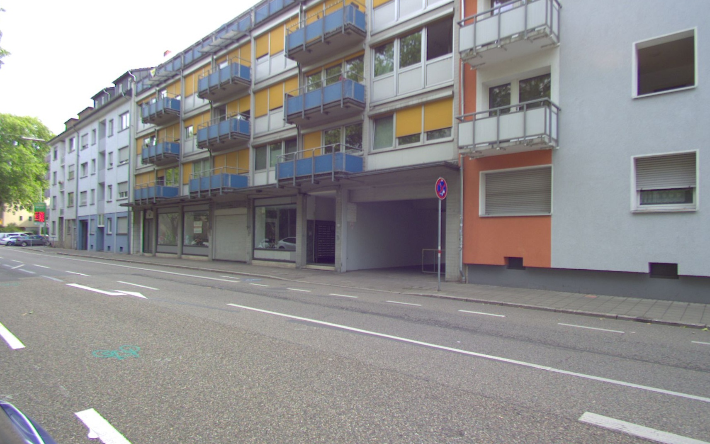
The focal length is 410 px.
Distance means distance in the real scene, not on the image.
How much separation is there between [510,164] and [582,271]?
11.5 ft

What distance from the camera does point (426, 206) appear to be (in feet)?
66.5

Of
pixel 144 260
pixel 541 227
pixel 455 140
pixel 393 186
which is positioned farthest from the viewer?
pixel 144 260

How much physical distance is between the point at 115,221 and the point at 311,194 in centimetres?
2460

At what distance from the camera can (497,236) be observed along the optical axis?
12223mm

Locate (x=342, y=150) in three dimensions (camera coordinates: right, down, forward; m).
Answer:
(-0.51, -2.89, 17.17)

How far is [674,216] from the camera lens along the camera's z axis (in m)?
9.35

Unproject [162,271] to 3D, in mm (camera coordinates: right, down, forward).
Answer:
(-8997, 2265, 19606)

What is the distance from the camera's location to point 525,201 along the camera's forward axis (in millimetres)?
12000

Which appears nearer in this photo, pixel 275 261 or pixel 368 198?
pixel 368 198

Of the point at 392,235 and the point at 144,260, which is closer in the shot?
the point at 392,235

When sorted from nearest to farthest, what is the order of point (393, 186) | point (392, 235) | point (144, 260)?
point (393, 186)
point (392, 235)
point (144, 260)

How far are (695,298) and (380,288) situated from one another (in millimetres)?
7823

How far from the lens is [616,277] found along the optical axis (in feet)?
33.6

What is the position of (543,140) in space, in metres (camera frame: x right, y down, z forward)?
(4.82, -2.00, 10.46)

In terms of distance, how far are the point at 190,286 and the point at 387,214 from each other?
30.9 feet

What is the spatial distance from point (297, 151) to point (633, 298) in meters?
13.9

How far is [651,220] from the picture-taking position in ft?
31.7

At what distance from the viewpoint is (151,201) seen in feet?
87.6

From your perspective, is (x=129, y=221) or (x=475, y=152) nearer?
(x=475, y=152)

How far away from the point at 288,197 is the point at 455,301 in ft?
37.5

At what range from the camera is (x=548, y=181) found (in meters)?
11.6

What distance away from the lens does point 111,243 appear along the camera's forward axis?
117ft
